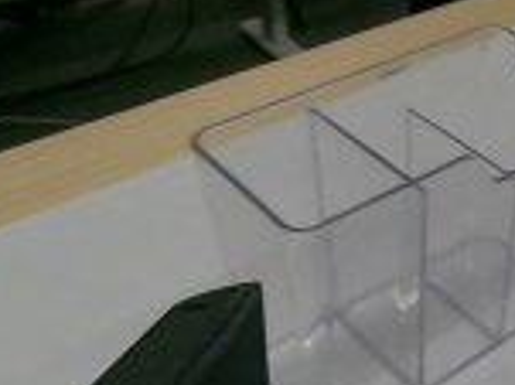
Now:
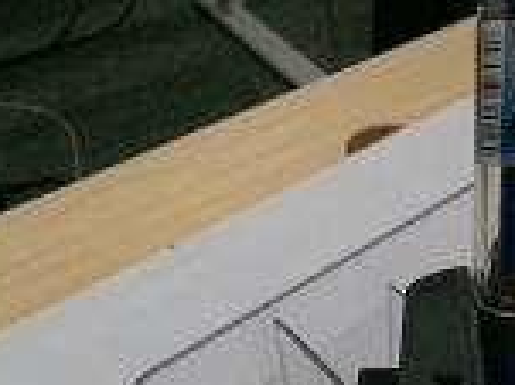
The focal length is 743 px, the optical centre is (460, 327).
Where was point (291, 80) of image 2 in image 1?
hidden
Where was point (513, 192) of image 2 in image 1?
moved
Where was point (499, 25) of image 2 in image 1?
moved
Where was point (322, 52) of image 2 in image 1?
hidden
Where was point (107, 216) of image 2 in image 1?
[165, 132]
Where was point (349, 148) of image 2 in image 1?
hidden
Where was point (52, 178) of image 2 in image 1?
hidden
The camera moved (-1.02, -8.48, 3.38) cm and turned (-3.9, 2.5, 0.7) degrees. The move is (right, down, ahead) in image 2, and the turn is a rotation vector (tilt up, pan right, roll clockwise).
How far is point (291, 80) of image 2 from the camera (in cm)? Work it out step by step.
Same point in image 1: hidden, so can't triangulate
Depth ≈ 152.5 cm
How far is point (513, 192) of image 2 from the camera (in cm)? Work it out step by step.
Same point in image 1: it moved, so can't triangulate
Depth ≈ 9.6 cm
